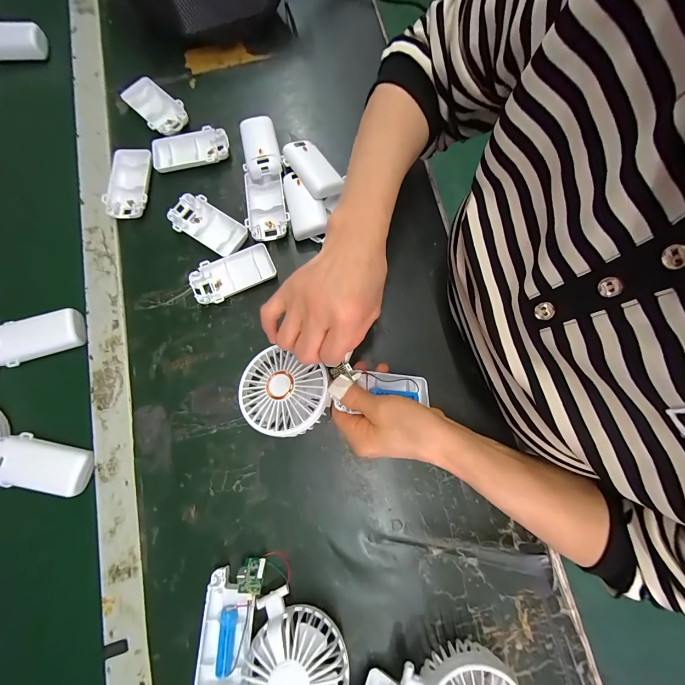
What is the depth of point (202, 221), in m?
0.36
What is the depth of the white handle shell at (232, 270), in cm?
35.7
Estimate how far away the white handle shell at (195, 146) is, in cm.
38.7
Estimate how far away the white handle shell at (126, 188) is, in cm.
37.8
